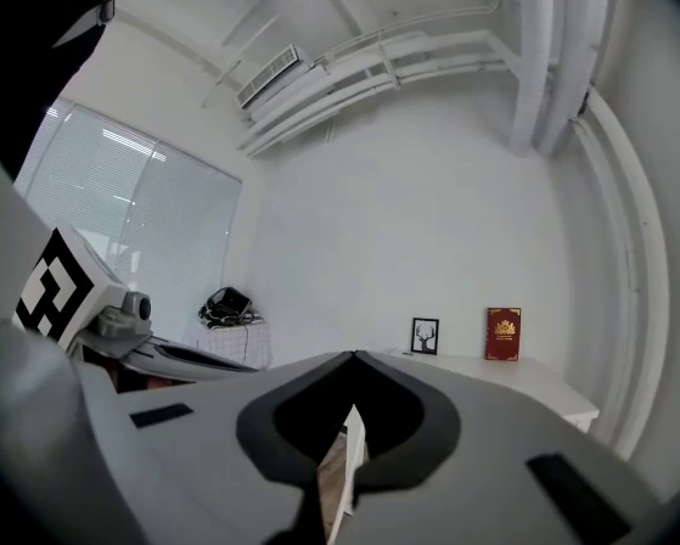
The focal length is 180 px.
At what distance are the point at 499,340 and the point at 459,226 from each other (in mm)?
665

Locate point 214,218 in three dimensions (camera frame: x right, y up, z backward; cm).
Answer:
(-142.0, 58.9, -183.5)

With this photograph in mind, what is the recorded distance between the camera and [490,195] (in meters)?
0.830

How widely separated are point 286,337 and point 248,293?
79.2 cm

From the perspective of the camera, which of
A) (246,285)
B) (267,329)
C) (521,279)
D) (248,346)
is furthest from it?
(246,285)

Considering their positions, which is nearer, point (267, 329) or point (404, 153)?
point (404, 153)

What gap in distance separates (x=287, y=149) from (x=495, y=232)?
2486 mm

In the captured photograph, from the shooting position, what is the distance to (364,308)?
1211 millimetres

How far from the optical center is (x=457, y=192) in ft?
3.102

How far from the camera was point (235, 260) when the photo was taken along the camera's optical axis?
6.618ft

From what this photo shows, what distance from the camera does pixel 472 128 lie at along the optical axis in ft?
2.936

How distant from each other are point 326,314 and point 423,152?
1403 millimetres

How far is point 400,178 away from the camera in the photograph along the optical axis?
1.177 metres

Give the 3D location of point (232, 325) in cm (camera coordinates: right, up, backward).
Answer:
(-92.7, -46.0, -147.2)

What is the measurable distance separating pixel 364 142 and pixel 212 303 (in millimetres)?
1955

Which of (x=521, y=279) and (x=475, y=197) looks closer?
(x=521, y=279)

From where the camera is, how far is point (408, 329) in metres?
1.029

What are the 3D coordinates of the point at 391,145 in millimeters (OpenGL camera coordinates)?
(396, 1025, -1254)

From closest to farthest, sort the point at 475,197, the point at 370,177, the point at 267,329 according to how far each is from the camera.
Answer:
the point at 475,197
the point at 370,177
the point at 267,329

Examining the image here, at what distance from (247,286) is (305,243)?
992 millimetres

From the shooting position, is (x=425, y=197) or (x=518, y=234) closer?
(x=518, y=234)

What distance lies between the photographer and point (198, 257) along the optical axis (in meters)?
1.711

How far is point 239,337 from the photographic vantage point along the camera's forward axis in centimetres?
146.8
